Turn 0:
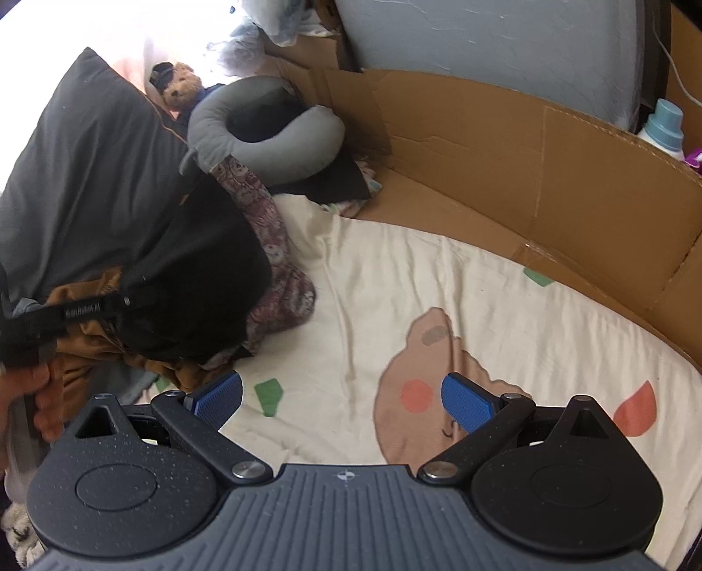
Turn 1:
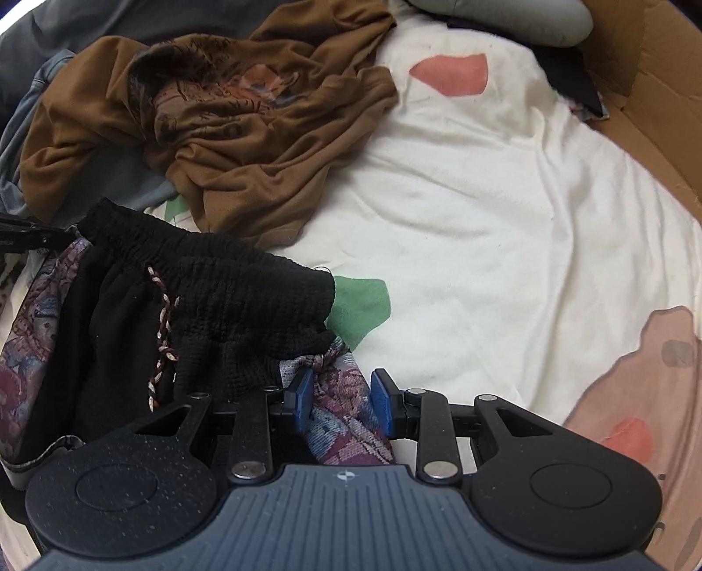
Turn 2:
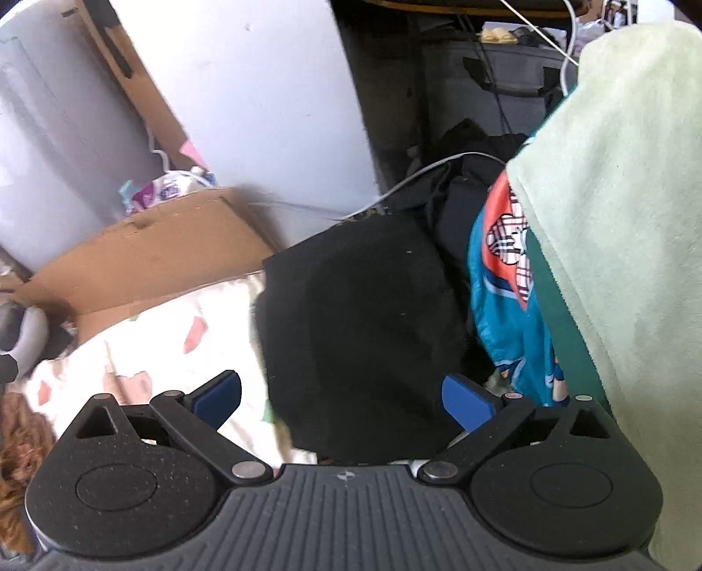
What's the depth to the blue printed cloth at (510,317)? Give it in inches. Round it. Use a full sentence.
Relative to the camera, the blue printed cloth at (510,317) sits at a depth of 12 inches.

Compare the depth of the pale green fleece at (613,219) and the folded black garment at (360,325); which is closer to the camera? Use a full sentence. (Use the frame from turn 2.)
In the depth comparison of the pale green fleece at (613,219) and the folded black garment at (360,325), the closer one is the pale green fleece.

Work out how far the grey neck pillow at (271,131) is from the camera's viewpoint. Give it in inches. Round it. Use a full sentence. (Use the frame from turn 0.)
The grey neck pillow at (271,131) sits 21 inches from the camera.

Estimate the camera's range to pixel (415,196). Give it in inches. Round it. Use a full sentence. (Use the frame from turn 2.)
Along the camera's viewing axis, pixel (415,196) is 20 inches out.

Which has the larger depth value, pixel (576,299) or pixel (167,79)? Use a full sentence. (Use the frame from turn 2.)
Between pixel (576,299) and pixel (167,79), the one lying at greater depth is pixel (167,79).

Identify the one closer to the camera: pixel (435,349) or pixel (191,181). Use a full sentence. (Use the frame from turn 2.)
Of the two, pixel (435,349) and pixel (191,181), the one nearest the camera is pixel (435,349).

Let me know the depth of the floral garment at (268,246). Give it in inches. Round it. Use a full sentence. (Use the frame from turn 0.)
The estimated depth of the floral garment at (268,246) from the camera is 18 inches.

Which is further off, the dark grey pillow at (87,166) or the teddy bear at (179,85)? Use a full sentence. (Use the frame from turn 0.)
Of the dark grey pillow at (87,166) and the teddy bear at (179,85), the more distant from the viewpoint is the teddy bear.

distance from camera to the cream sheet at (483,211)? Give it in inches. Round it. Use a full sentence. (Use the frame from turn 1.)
The cream sheet at (483,211) lies at roughly 8 inches from the camera.

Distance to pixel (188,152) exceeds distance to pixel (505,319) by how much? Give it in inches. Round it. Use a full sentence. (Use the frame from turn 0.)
Behind pixel (505,319), at a greater camera distance, sits pixel (188,152), by 5 inches.

